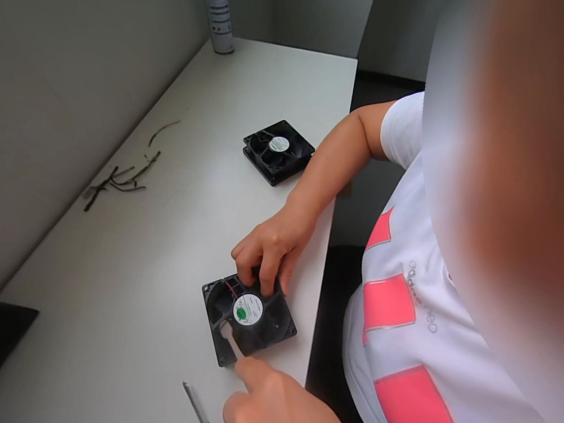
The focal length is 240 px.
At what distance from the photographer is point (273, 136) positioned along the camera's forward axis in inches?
16.68

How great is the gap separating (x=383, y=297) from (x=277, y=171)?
0.236 meters

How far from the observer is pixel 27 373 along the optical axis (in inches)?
11.31

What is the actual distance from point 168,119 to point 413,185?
1.498 feet

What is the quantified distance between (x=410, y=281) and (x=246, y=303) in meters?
0.186

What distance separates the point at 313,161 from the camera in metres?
0.386

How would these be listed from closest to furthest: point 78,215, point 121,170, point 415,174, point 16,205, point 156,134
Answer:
point 415,174 < point 16,205 < point 78,215 < point 121,170 < point 156,134

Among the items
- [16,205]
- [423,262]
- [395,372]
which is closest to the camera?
[395,372]

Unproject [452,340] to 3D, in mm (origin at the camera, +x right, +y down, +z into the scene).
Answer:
(142, 108, 199)

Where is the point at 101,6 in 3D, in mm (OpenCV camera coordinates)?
(-452, -514, 597)

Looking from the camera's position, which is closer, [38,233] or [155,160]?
[38,233]

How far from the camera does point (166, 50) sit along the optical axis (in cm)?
74.3

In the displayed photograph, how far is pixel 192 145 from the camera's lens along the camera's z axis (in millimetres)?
451

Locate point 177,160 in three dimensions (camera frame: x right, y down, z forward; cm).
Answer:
(-18.8, -9.2, 42.9)

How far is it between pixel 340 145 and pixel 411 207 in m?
0.161

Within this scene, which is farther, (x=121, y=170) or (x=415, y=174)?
(x=121, y=170)

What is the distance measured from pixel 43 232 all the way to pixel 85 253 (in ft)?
0.203

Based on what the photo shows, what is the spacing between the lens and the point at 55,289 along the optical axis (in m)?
0.332

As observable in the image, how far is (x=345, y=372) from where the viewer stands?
41.7cm

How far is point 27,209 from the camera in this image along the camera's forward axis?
0.325m

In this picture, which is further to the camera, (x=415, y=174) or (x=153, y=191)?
(x=153, y=191)

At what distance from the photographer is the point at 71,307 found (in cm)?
33.3

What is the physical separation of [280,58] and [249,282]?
0.641 metres
